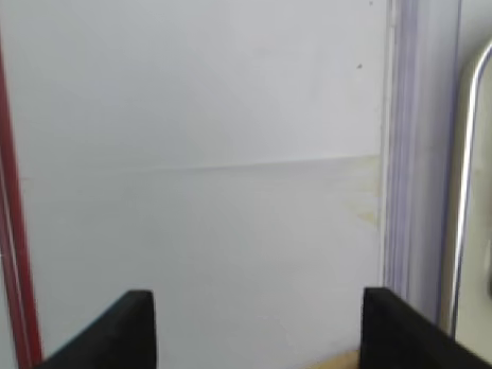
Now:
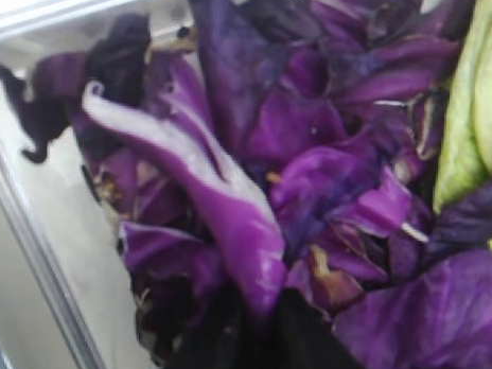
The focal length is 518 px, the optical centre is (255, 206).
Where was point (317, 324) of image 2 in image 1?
on the gripper
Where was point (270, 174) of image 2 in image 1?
out of view
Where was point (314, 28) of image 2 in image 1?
out of view
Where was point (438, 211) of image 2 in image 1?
out of view
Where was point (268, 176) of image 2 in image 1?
out of view
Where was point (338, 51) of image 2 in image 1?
out of view
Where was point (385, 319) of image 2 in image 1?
out of view
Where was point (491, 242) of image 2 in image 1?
out of view
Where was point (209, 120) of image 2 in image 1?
out of view
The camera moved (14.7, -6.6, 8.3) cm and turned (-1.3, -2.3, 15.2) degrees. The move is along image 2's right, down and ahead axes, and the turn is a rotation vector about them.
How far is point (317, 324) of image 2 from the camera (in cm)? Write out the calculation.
Match in image 1: it moves with the camera, so can't triangulate
Depth by eye ≈ 9.7 cm
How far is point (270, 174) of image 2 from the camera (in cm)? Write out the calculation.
Match in image 1: out of view, so can't triangulate
Depth by eye ≈ 11.2 cm
